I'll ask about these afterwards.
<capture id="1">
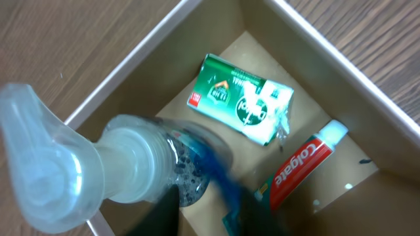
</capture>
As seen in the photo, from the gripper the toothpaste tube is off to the right.
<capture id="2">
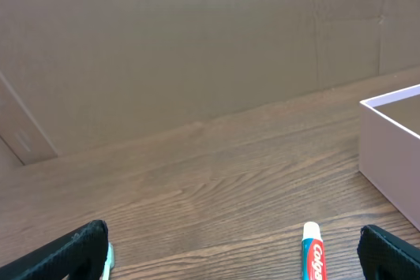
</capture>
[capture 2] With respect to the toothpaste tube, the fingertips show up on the left side of the frame.
